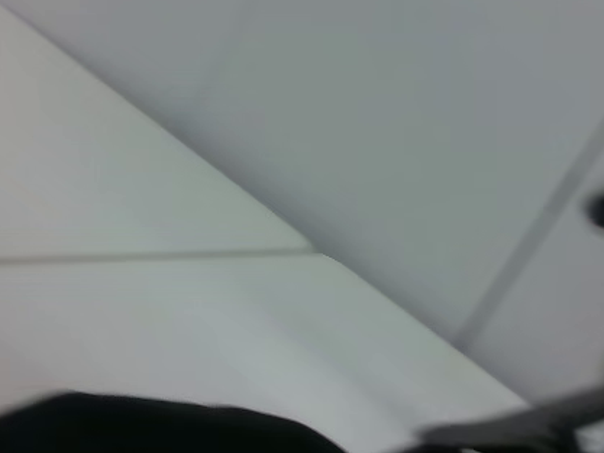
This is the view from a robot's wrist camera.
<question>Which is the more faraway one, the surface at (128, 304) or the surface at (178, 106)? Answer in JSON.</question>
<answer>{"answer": "surface at (178, 106)"}</answer>
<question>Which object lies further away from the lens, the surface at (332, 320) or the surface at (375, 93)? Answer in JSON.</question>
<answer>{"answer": "surface at (375, 93)"}</answer>
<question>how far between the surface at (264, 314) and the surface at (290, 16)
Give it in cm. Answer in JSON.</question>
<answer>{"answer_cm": 40.7}</answer>
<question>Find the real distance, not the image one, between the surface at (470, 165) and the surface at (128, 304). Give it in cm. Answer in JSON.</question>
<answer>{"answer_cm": 44.3}</answer>
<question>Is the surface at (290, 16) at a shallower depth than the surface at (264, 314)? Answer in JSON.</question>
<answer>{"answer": false}</answer>
